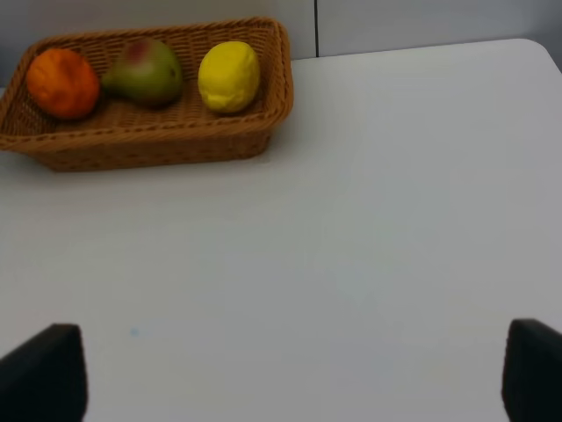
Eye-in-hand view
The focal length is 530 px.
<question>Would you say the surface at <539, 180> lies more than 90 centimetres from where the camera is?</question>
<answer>no</answer>
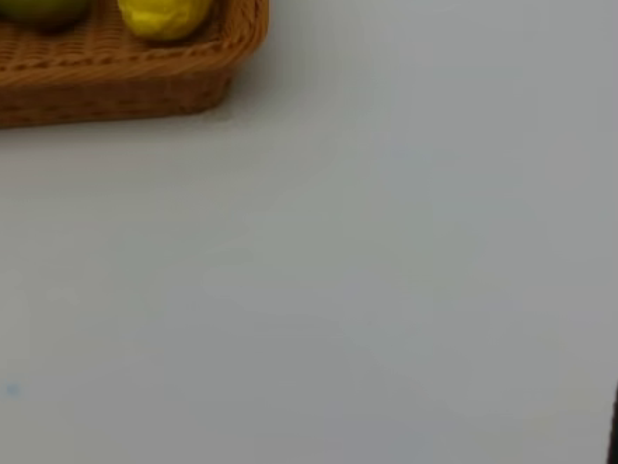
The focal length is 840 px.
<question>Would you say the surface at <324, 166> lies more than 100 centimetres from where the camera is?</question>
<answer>no</answer>
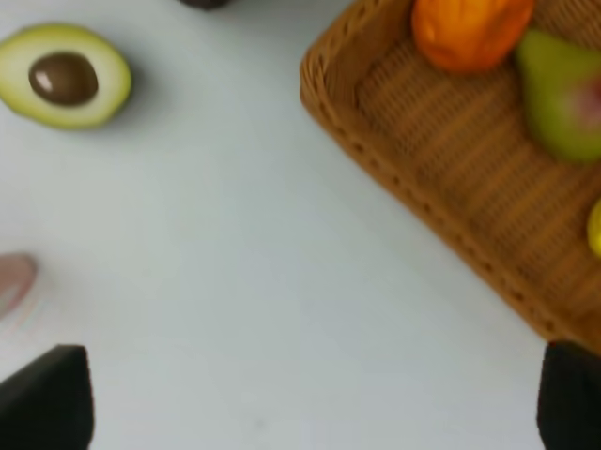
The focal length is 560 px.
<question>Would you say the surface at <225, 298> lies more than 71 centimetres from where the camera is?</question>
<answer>no</answer>
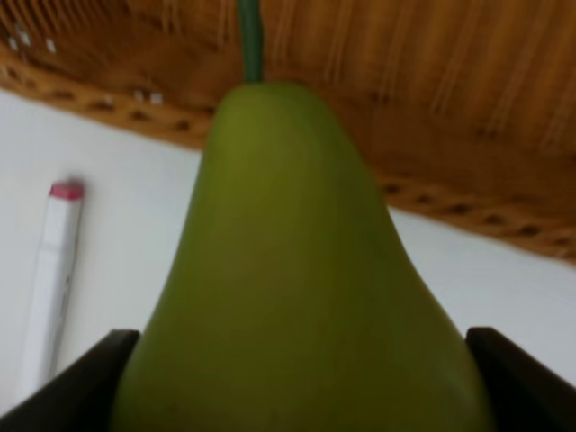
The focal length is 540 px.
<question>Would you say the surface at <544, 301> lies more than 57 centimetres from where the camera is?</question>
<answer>no</answer>
